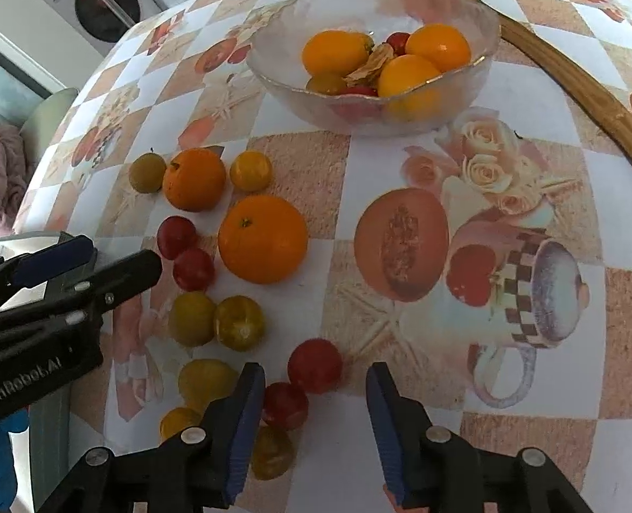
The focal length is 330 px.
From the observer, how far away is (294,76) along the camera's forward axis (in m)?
0.174

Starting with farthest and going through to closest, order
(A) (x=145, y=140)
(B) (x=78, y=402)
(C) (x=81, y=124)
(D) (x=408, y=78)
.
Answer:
(C) (x=81, y=124)
(A) (x=145, y=140)
(B) (x=78, y=402)
(D) (x=408, y=78)

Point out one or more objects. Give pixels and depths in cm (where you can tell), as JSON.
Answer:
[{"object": "red cherry tomato", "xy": [316, 365], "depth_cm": 11.5}, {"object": "worktop", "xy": [533, 429], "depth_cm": 9.5}, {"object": "curved wooden stick", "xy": [608, 111]}, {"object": "glass bowl", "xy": [473, 14]}, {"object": "smaller orange", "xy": [194, 180], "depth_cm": 16.1}]

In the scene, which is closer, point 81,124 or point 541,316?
point 541,316

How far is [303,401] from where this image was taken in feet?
0.383

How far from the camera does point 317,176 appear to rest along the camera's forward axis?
6.54 inches

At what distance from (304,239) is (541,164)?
0.399ft

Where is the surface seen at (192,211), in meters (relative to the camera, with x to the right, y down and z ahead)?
(-0.069, -0.026, 0.175)

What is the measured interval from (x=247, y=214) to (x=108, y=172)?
0.196 metres

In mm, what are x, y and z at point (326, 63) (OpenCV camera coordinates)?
(6, -106, 159)

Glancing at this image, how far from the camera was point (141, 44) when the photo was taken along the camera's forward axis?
34.4 centimetres

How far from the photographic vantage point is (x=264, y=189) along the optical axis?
173 mm

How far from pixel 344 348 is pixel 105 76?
0.472 metres

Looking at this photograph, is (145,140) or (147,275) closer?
(147,275)

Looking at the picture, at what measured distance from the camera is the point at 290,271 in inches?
5.53

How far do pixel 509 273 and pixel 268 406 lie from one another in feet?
0.365

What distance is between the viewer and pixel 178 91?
249 mm

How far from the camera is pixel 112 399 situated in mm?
160
